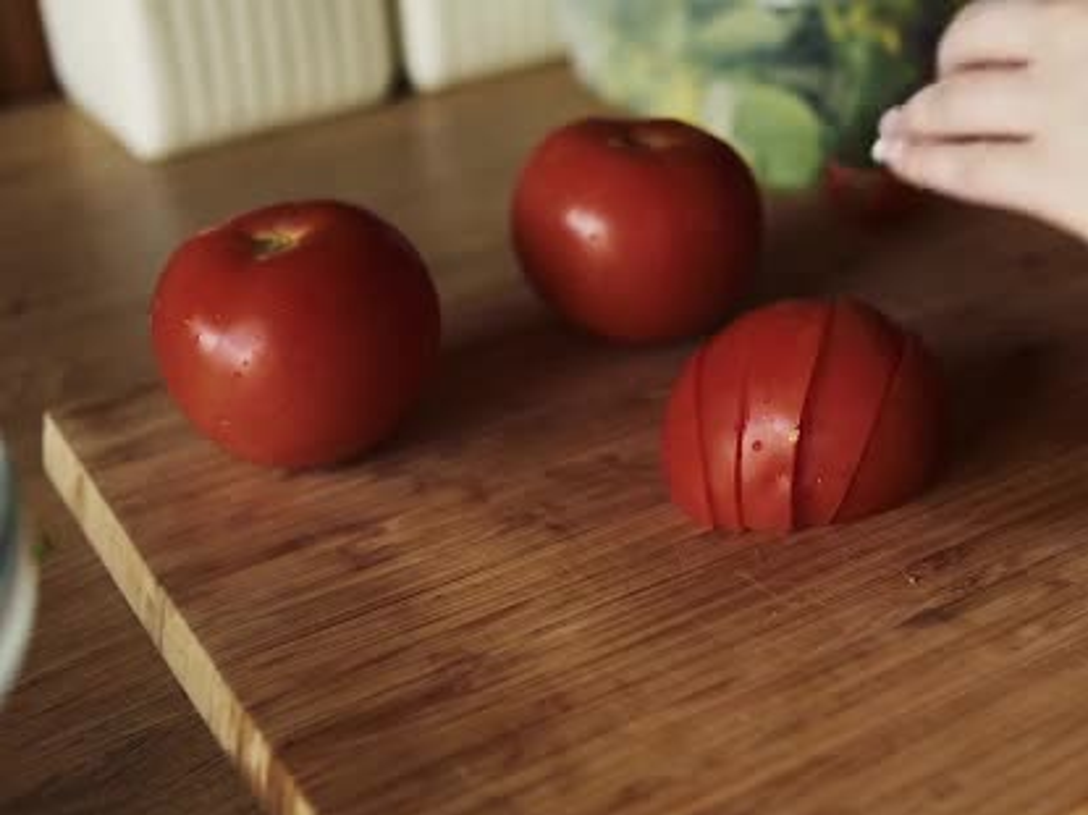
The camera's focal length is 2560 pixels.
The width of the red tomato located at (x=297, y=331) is 2.9 inches.
